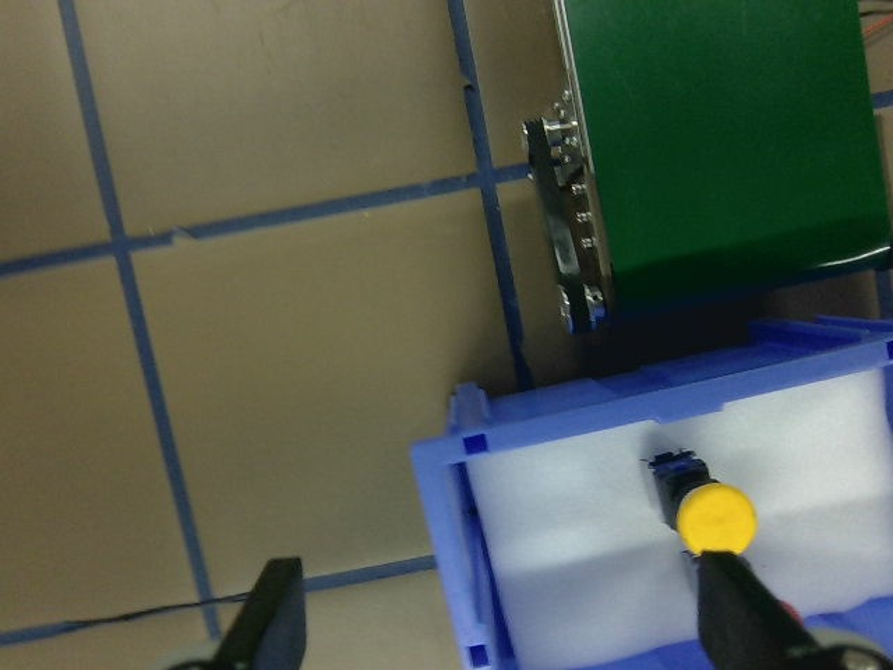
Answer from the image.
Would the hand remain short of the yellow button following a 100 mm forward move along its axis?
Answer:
Yes.
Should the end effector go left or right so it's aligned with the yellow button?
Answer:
Right.
